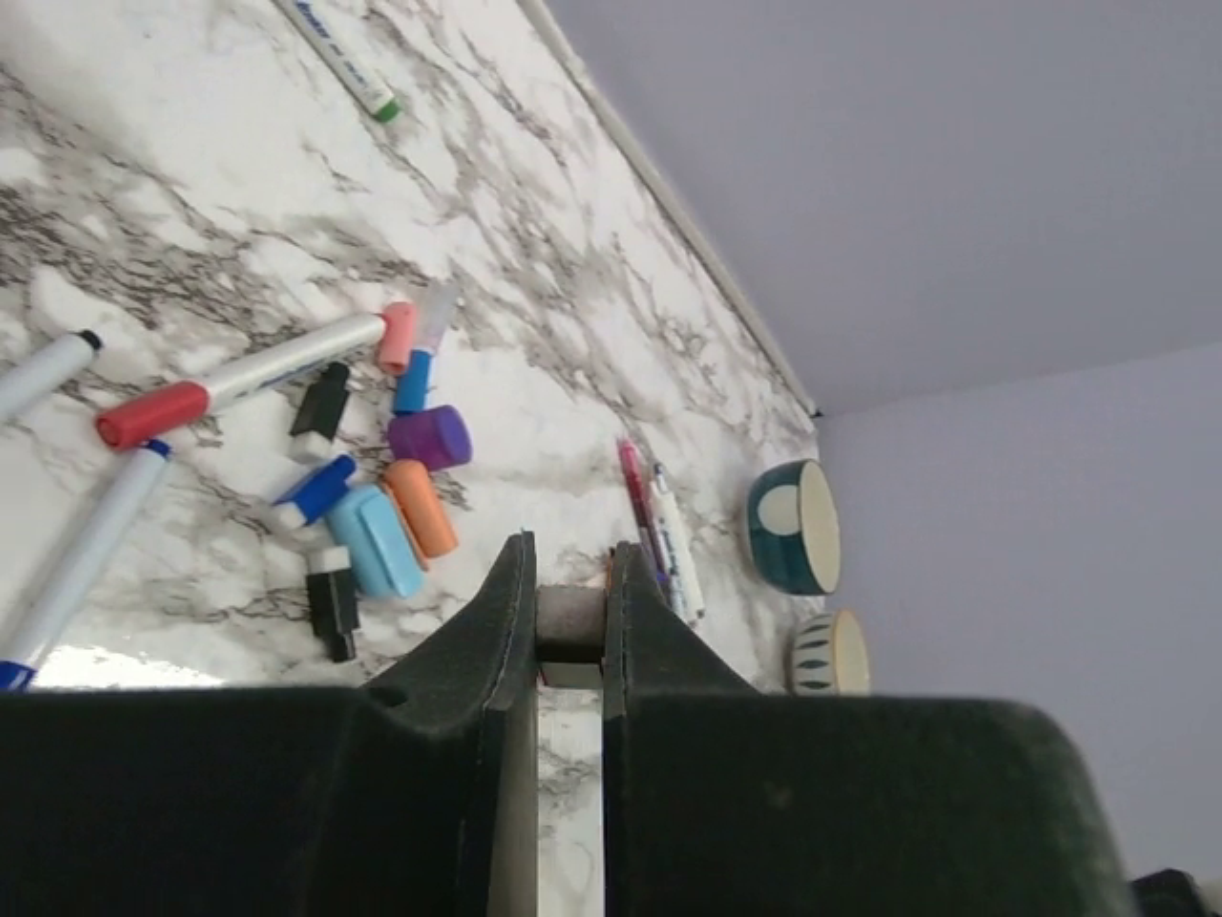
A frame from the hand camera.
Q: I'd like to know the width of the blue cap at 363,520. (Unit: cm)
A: Looks like 2.1 centimetres.
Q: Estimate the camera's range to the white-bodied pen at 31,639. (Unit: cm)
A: It's 19.5 centimetres away.
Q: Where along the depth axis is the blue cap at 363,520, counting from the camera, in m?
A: 0.276 metres, roughly.
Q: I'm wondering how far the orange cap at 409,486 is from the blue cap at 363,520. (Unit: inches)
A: 1.0 inches or so.
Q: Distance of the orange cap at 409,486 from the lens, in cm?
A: It's 29.6 centimetres away.
